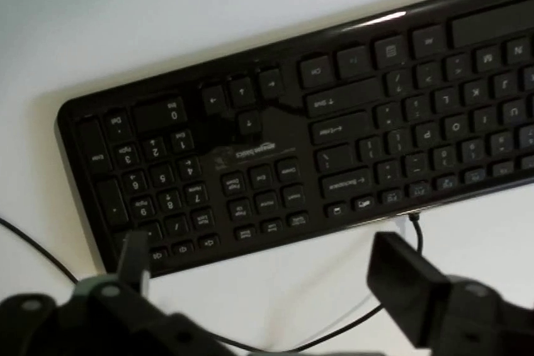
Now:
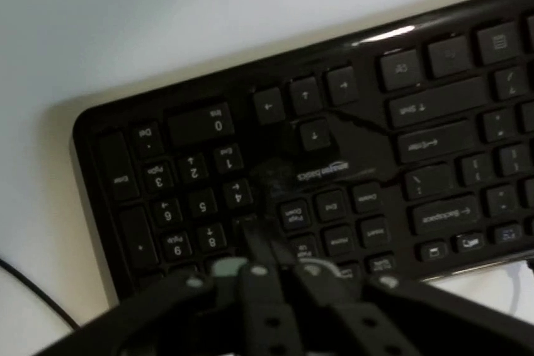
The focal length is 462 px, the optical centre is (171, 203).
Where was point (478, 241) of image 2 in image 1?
[369, 202]
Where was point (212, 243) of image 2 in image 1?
[170, 206]
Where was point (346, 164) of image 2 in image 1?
[273, 144]
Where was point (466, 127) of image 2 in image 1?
[364, 116]
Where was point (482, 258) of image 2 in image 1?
[372, 214]
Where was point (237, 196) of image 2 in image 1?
[189, 170]
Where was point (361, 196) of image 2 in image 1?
[284, 169]
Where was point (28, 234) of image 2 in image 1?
[23, 199]
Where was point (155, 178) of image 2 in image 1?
[125, 156]
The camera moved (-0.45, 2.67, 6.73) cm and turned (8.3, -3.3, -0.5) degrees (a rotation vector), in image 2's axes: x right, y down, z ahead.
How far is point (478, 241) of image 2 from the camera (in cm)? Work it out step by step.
Match in image 1: (369, 202)
Lens distortion: small
Corrected for the turn = (369, 202) rotated by (-8.3, 3.3, 0.5) degrees = (403, 272)
Shift in x = 403 - 478 = -75 px
Pixels from centre = 403 - 171 = 232 px
Depth = (focal length * move right - pixels from centre * move ahead) / shift = (462 * (-0.45) - 232 * 6.73) / (-75) = (-207.9 - 1561.36) / (-75) = -1769.26 / (-75) = 23.6 cm
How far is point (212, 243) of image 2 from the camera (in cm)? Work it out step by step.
Match in image 1: (170, 206)
Lens distortion: small
Corrected for the turn = (170, 206) rotated by (-8.3, 3.3, 0.5) degrees = (197, 274)
Shift in y = 274 - 243 = 31 px
Pixels from centre = 274 - 203 = 71 px
Depth = (focal length * move down - pixels from centre * move ahead) / shift = (462 * 2.67 - 71 * 6.73) / 31 = (1233.54 - 477.83) / 31 = 755.71 / 31 = 24.4 cm
